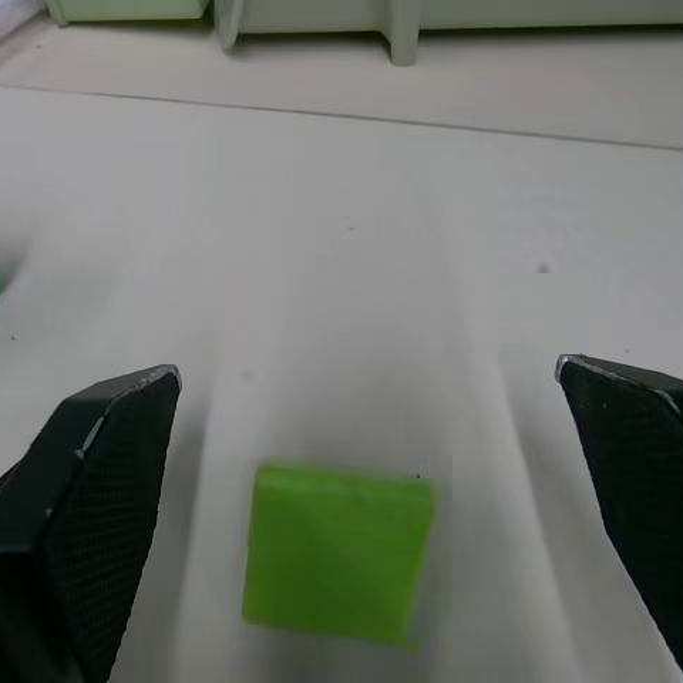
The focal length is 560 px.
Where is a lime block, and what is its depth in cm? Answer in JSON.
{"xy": [336, 552], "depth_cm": 9.3}
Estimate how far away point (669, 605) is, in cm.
7.2
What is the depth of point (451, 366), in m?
0.13
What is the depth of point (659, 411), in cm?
7.2
